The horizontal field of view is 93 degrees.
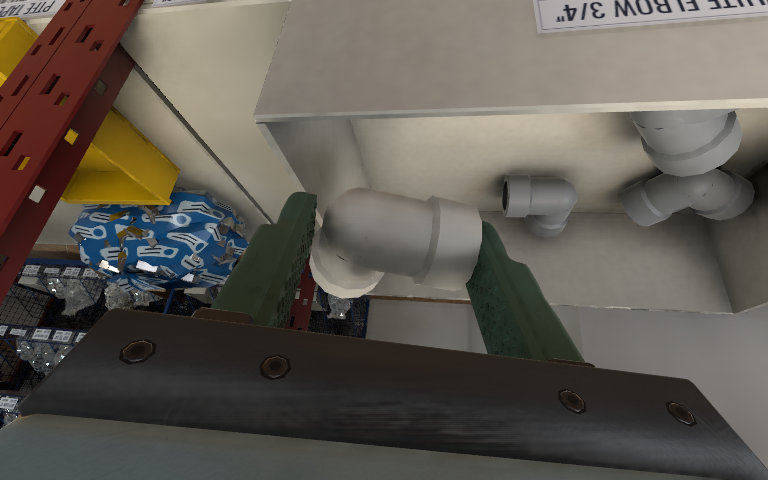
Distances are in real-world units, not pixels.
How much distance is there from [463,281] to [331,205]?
0.188ft

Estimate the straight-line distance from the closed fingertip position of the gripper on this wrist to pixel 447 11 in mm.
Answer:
97

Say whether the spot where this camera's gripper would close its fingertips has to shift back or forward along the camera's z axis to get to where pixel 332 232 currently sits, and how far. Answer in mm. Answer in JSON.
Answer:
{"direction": "back", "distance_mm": 21}

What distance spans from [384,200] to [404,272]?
1.12 inches

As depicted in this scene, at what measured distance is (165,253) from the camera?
0.373 m

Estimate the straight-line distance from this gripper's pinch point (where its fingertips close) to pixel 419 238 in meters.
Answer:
0.025

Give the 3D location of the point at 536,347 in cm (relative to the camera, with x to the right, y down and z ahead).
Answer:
(3.9, 2.7, 9.2)

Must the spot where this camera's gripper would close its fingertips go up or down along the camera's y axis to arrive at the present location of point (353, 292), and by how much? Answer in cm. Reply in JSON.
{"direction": "down", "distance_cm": 2.9}

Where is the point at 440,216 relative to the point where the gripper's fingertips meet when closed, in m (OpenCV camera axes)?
(0.018, -0.003, -0.021)

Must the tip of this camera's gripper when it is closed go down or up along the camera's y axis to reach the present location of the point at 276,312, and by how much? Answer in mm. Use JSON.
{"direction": "down", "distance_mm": 23}

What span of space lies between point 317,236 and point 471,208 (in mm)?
68

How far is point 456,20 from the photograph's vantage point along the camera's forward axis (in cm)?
15.3

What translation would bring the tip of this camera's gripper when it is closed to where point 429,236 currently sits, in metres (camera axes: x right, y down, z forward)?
(0.014, 0.004, -0.021)

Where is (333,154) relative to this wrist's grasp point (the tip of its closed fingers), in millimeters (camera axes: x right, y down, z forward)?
(-36, -51, 85)

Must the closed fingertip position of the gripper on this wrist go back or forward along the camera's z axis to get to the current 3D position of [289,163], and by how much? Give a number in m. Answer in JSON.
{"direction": "forward", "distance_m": 0.019}

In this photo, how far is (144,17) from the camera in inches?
8.67

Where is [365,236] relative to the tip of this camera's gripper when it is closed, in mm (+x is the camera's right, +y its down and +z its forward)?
(-9, 4, -25)

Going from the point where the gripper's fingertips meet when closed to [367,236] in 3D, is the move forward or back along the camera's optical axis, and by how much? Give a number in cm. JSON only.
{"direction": "back", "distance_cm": 2.5}

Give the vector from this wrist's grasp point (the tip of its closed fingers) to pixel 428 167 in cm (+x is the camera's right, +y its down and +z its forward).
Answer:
(3.6, -5.9, 16.7)

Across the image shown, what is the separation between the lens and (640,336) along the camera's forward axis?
0.447 meters
